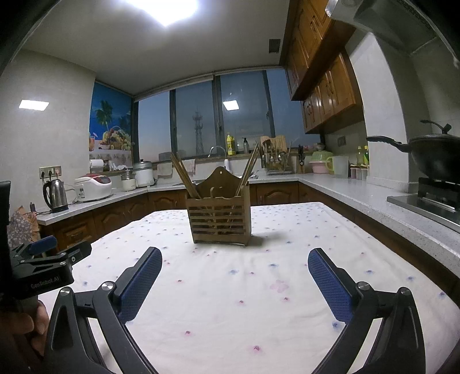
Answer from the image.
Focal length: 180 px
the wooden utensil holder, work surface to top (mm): 105
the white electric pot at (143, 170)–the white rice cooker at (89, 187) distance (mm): 850
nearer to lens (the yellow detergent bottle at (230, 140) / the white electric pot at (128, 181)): white electric pot
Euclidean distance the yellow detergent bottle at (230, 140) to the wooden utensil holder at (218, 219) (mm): 1691
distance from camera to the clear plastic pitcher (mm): 1095
